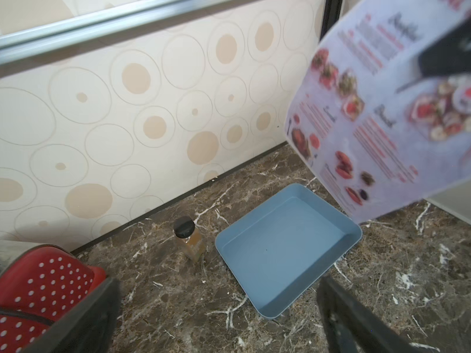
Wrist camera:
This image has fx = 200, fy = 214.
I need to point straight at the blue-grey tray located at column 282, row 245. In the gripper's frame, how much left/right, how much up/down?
The gripper should go 15 cm to the right and 24 cm down.

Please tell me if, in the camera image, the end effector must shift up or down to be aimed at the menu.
Needs to go up.

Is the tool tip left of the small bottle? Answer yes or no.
No

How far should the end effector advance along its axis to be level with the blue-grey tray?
27 cm ahead.

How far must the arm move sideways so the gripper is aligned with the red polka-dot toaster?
Best guess: 30 cm to the left.

